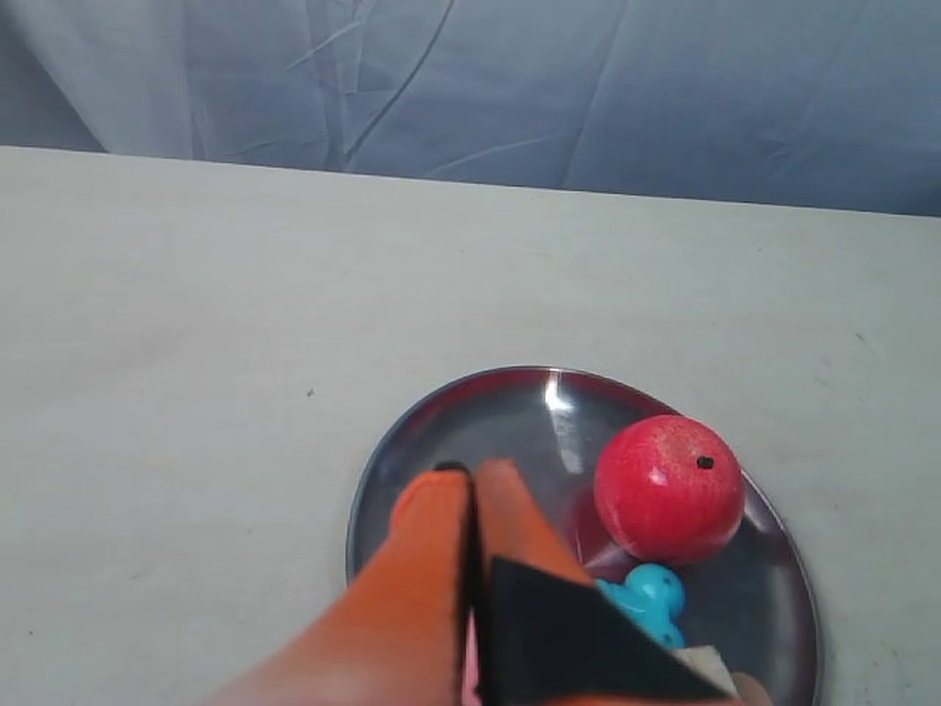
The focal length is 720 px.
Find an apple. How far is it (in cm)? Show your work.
Location: (668, 478)
Edge pixels: (618, 542), (721, 439)
Apparent size = √((721 - 618)² + (542 - 439)²) = 146 px
Actual size ≈ 7.8 cm
Depth = focal length · actual size / apparent size = 720 · 7.8 / 146 = 38.5 cm
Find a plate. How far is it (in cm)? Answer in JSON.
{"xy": [547, 418], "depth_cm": 45.8}
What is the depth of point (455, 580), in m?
0.082
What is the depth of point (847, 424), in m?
0.523
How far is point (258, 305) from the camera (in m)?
0.483
